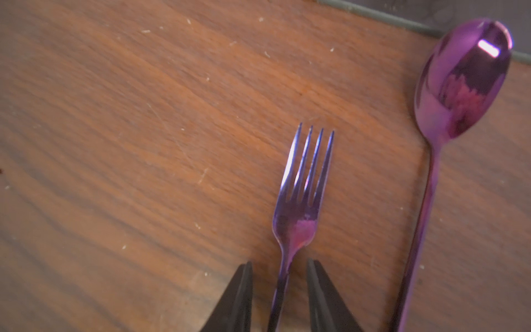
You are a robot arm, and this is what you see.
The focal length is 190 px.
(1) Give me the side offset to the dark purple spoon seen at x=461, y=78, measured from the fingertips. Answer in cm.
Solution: 8.6cm to the right, more or less.
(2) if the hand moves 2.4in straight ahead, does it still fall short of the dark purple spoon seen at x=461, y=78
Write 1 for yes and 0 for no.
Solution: 0
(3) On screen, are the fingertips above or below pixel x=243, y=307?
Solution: In the image, the fingertips are above pixel x=243, y=307.
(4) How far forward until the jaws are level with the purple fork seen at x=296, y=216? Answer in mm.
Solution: Approx. 14mm.
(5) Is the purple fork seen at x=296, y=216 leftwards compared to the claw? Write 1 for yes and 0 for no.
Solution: 0
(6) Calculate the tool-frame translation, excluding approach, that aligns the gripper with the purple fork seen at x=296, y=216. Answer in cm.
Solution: Move the gripper 1.2cm to the right and 2.3cm up.
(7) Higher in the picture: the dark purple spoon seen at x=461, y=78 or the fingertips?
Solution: In the picture, the dark purple spoon seen at x=461, y=78 appears higher than the fingertips.
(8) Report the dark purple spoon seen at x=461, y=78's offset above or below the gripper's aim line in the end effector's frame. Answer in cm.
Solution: Shift 8.4cm up.
